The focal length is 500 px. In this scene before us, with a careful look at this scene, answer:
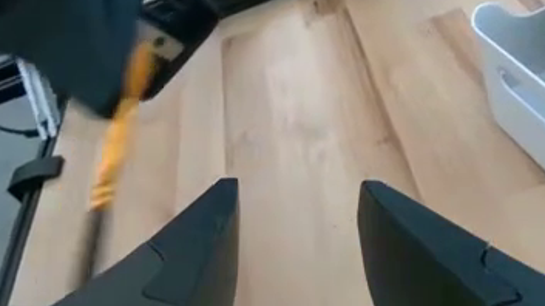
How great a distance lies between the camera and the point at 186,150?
1.478ft

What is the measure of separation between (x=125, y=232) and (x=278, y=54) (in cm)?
22.5

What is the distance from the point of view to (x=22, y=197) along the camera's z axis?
49.6 cm

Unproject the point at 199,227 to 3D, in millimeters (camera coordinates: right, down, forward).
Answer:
(-12, 12, 80)

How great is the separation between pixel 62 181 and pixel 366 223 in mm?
443

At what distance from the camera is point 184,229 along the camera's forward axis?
79mm

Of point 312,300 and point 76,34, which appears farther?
point 312,300

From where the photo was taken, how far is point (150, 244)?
7.4 cm

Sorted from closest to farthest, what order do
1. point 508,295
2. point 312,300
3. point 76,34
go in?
1. point 508,295
2. point 76,34
3. point 312,300

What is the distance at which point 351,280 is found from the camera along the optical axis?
0.316m

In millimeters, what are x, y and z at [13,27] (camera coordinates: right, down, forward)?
(-67, -33, 126)

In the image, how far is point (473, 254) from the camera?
0.072 m

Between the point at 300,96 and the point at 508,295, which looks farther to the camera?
the point at 300,96

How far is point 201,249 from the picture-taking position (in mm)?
72

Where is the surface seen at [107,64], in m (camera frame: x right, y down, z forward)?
(-0.042, -0.022, 0.124)

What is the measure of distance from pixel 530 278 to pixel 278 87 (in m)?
0.406

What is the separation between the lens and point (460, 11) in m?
0.447

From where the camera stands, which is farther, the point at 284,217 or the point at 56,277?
the point at 56,277

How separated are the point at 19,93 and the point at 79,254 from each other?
0.318 m

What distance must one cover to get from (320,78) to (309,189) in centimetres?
12.5

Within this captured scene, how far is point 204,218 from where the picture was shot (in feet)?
0.274

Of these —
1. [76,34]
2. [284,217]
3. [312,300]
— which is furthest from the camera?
[284,217]

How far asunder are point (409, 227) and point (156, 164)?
0.392 meters
